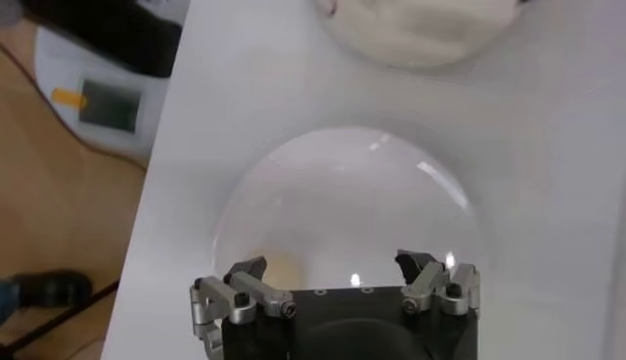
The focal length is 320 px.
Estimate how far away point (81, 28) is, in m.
0.702
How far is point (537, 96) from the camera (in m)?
0.423
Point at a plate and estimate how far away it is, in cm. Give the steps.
Location: (342, 185)
Edges: (223, 212), (468, 202)
Span in pixels = √((468 - 223)² + (212 - 202)²) = 245 px
Real span ≈ 29.7 cm
Distance = focal length · real span / span in pixels = 320 · 29.7 / 245 = 38.8 cm
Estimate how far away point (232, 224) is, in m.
0.375
